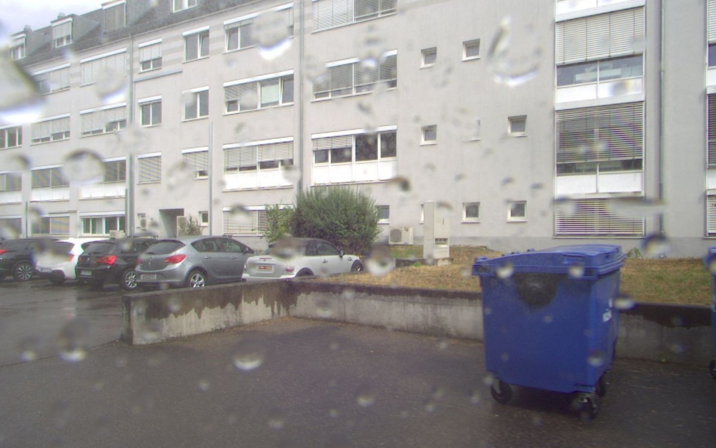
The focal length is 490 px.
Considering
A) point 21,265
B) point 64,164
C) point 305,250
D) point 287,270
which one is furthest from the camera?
point 64,164

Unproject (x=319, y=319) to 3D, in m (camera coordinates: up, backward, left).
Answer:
(-1.56, -8.27, 0.66)

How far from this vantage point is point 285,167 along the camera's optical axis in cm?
2330

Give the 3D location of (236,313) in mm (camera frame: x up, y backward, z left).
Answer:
(-1363, -7599, 1923)

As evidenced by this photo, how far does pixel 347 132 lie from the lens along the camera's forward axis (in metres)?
21.8

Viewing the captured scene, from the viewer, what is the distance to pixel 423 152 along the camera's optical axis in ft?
66.4

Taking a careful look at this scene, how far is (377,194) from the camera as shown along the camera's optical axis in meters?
21.1

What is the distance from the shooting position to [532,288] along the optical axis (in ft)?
13.5

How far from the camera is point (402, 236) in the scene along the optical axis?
65.7 ft

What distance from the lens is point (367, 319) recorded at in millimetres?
7790

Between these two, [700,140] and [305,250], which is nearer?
[305,250]

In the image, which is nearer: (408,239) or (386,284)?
(386,284)

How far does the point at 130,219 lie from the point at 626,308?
27168 mm

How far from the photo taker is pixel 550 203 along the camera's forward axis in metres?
18.2

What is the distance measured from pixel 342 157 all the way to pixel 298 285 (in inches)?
697

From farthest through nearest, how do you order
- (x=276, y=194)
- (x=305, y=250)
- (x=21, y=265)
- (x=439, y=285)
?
(x=276, y=194), (x=21, y=265), (x=305, y=250), (x=439, y=285)

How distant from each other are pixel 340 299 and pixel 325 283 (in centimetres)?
37

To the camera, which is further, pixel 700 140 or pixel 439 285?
pixel 700 140

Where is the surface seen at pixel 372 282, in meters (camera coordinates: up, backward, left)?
(-1.02, -8.94, -0.25)

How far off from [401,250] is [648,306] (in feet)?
42.5

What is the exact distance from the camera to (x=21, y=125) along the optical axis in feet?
107

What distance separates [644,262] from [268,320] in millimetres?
10946

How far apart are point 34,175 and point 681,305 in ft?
121
